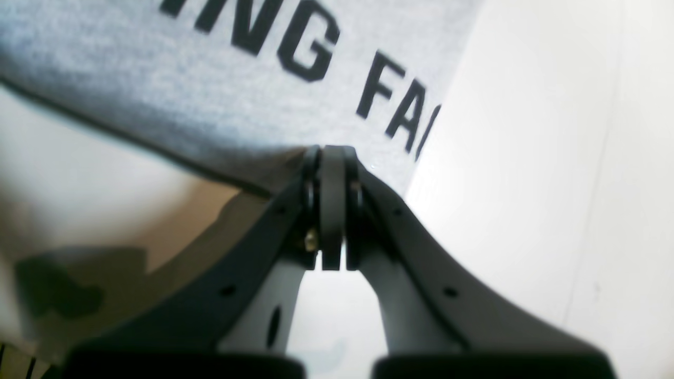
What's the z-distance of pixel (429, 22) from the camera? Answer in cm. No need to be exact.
16
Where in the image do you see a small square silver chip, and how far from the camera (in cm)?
not in this picture
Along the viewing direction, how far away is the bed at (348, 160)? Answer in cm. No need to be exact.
bed not found
